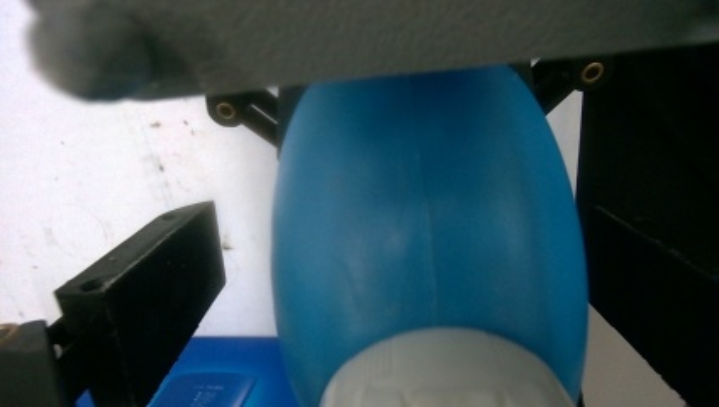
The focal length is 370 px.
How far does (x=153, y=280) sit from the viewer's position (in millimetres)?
72

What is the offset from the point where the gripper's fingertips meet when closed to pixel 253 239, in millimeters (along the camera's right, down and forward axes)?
(-92, 20, 172)

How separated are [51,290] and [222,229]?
0.595ft

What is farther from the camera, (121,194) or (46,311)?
(46,311)

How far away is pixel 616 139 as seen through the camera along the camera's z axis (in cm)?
32.0

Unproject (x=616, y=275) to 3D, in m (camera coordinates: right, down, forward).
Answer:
(0.056, 0.016, 0.080)

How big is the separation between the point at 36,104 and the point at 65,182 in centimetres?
6.0

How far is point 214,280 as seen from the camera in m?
0.10

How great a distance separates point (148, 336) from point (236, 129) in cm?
20.8

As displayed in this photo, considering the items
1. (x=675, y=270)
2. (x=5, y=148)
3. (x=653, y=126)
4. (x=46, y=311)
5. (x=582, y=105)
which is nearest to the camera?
(x=675, y=270)

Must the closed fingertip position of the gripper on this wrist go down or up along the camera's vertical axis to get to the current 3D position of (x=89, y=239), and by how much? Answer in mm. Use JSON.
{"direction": "down", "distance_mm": 22}

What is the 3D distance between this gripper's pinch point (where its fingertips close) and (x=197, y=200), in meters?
0.21

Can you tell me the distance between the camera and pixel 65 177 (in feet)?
0.94

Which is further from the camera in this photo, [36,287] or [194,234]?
[36,287]

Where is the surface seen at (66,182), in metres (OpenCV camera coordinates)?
(-0.230, -0.017, 0.287)

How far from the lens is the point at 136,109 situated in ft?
0.86

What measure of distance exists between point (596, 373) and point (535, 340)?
1.074 ft

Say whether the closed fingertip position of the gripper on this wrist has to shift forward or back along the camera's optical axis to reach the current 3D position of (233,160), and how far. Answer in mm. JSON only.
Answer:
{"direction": "forward", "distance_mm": 153}

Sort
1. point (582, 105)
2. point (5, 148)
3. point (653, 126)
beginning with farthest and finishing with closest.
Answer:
point (653, 126) > point (5, 148) > point (582, 105)

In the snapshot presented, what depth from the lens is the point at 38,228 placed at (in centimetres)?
30.4

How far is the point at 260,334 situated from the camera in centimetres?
31.5

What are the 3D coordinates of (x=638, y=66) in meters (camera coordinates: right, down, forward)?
(0.228, -0.112, 0.299)

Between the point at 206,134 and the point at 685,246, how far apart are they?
0.869ft

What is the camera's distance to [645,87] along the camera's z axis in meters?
0.30

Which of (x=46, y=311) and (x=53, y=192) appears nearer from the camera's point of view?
(x=53, y=192)

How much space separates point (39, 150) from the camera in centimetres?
28.0
